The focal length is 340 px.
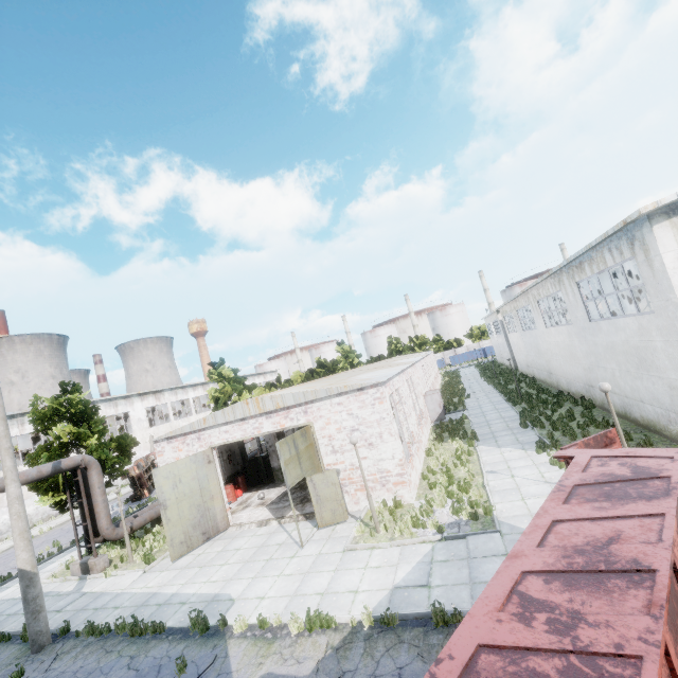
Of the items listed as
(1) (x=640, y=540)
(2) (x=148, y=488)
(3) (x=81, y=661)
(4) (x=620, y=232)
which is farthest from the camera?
(2) (x=148, y=488)

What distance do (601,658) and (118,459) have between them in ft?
70.5

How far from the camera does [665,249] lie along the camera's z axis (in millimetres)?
10242

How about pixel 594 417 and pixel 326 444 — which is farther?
pixel 594 417

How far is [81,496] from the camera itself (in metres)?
16.6

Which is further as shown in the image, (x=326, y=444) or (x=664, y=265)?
(x=326, y=444)

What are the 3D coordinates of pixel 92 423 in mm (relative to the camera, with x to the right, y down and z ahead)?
(-13385, 4577, 18422)

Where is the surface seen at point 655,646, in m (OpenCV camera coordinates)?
(2.46, 2.40, 2.64)

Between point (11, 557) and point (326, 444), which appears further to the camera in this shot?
point (11, 557)

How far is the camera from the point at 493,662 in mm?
2908

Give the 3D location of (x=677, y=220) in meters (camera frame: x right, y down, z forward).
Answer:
(10.15, -3.54, 10.16)

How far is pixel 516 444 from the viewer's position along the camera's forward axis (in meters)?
17.0

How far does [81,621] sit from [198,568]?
3823mm

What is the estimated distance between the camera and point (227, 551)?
45.8 feet

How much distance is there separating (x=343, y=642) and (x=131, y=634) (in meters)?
6.84

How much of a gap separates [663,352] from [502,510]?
7741mm

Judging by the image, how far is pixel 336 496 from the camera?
13.5 m

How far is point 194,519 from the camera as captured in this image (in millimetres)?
15203

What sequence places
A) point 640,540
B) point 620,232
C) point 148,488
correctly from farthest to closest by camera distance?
point 148,488
point 620,232
point 640,540

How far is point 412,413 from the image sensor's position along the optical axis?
1953cm

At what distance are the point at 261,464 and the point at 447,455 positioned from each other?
12122 mm

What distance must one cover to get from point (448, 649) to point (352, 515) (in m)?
11.9

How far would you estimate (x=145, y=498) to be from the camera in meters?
28.4
